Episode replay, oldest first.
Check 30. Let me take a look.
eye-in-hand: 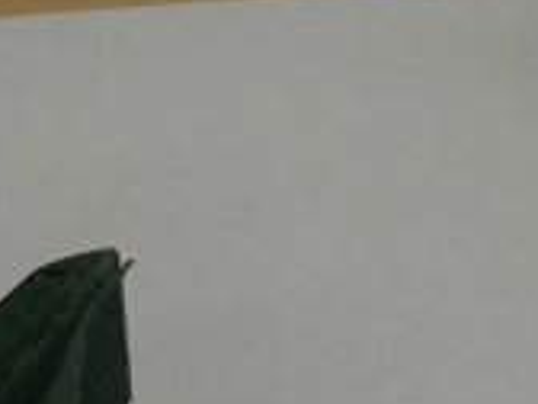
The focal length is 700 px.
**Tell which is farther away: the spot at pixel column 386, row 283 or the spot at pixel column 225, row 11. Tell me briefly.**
The spot at pixel column 225, row 11, it's more distant.

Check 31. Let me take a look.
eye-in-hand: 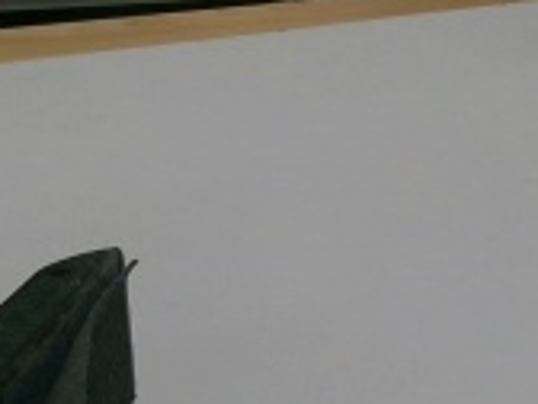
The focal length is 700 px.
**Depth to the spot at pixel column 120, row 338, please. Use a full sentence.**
The spot at pixel column 120, row 338 sits about 9.1 cm away.

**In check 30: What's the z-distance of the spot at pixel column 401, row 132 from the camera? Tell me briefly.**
Roughly 32.6 cm from the viewpoint.

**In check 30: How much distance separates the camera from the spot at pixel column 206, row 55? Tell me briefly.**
Roughly 36.9 cm from the viewpoint.

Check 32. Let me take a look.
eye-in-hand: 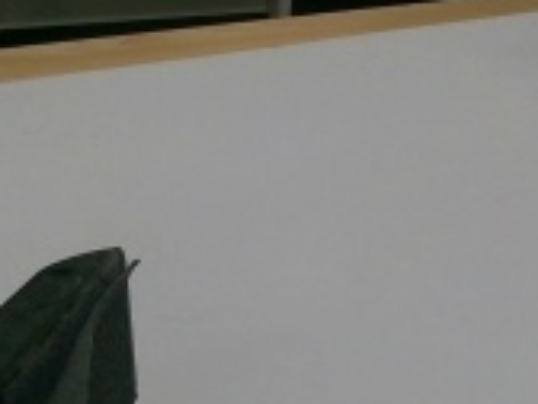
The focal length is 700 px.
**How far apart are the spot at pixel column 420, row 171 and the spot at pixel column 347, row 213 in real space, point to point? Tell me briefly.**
My estimate is 5.8 cm.

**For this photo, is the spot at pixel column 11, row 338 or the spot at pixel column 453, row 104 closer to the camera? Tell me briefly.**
That would be the spot at pixel column 11, row 338.

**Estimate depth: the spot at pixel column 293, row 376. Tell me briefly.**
Looks like 22.7 cm.

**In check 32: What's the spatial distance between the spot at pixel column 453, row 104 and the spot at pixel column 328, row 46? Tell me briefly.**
Looks like 10.8 cm.

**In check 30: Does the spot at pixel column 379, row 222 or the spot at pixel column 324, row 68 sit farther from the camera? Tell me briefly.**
It would be the spot at pixel column 324, row 68.

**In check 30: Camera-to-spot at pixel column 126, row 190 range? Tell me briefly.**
Somewhere near 26.8 cm.

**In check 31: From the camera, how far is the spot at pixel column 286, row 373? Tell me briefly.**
Maybe 22.1 cm.

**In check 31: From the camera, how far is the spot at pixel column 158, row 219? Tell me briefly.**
Approximately 28.5 cm.

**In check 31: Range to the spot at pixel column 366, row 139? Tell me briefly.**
Around 35.4 cm.

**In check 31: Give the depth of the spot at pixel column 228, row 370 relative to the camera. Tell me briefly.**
22.0 cm from the camera.

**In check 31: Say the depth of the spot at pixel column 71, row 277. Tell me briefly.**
8.7 cm.

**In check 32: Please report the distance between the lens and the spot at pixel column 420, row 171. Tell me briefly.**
About 34.8 cm from the camera.

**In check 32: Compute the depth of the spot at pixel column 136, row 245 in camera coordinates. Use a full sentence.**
The spot at pixel column 136, row 245 sits about 28.2 cm away.

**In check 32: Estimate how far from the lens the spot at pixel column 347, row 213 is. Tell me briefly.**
I'd estimate 31.2 cm.

